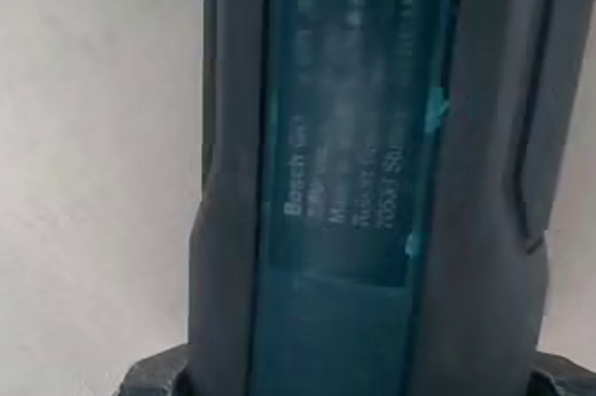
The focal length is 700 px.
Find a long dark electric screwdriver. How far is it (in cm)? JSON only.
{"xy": [398, 2], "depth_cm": 5.6}
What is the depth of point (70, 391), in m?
0.12
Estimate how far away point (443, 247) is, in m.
0.06
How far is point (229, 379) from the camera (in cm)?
7.1
